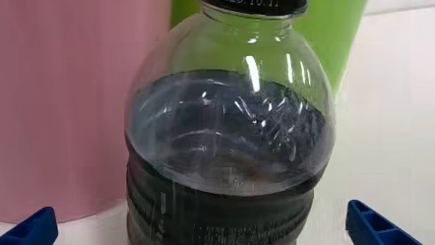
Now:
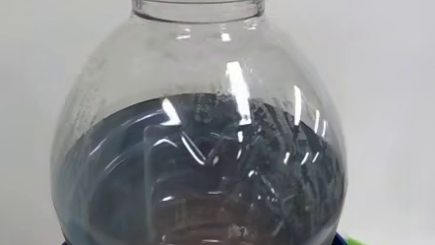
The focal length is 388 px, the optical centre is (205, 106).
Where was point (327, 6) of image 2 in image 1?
out of view
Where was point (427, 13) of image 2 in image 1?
out of view
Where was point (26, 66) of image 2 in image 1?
out of view
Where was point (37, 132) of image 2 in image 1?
out of view
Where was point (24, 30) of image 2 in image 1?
out of view
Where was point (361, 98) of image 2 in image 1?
out of view
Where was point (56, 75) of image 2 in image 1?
out of view
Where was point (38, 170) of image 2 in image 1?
out of view
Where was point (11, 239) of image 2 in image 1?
out of view
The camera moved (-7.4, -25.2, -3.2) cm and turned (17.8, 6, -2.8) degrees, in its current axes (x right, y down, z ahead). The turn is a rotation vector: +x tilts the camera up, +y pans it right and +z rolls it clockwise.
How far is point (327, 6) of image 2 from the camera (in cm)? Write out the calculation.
In image 1: out of view, so can't triangulate
Estimated depth: about 38.3 cm
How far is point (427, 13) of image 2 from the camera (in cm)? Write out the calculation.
In image 1: out of view, so can't triangulate
Estimated depth: about 46.5 cm
